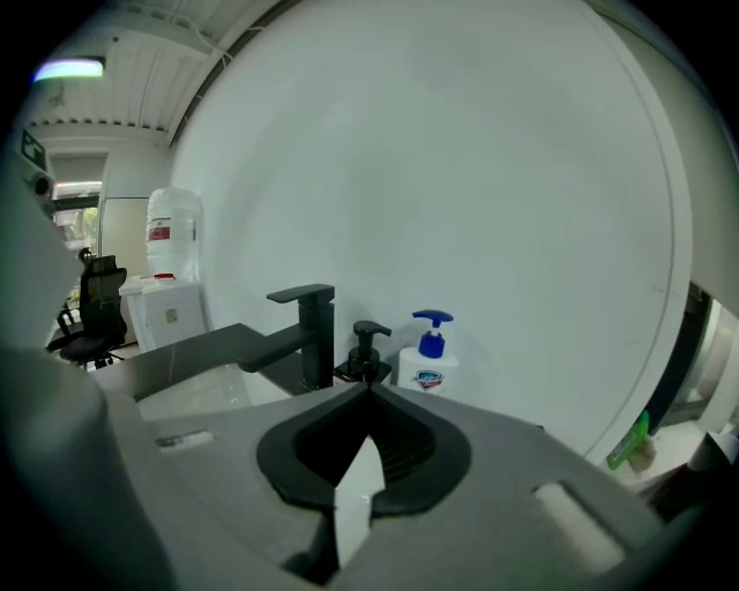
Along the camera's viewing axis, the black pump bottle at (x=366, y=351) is 23.9 cm out.
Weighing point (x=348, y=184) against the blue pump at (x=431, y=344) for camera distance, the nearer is the blue pump at (x=431, y=344).
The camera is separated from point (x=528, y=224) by 18.3 cm.
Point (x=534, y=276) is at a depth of 19.1 cm.
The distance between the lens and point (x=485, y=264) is 21.7 cm.
